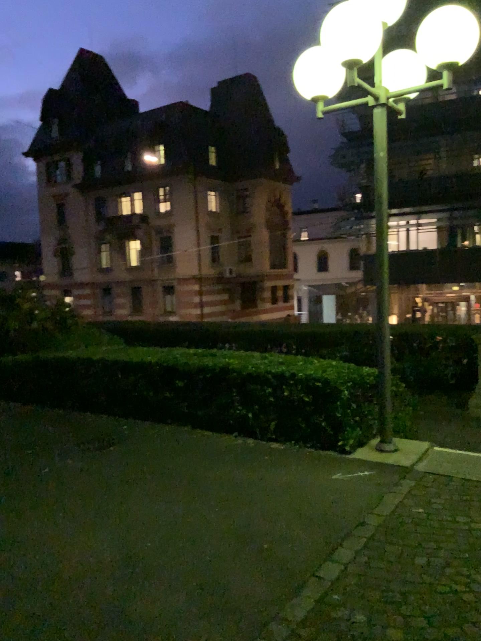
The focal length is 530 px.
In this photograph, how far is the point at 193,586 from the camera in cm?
285

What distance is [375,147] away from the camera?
4906mm

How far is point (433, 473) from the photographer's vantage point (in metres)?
4.39

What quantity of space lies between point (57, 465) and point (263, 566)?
2619 mm

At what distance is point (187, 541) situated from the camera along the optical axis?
337cm

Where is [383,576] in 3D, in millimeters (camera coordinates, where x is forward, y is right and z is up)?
(2904, 781, -1426)

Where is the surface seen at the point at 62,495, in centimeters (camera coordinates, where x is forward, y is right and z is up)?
(420, -139, -143)

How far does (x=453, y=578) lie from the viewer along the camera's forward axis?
287cm

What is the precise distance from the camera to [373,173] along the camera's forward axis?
4.91 metres

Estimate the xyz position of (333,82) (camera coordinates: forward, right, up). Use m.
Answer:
(4.43, 0.78, 1.92)

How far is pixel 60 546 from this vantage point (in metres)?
3.37

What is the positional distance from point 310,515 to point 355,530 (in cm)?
35

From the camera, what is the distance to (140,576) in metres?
2.97

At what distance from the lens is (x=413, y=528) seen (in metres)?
3.45
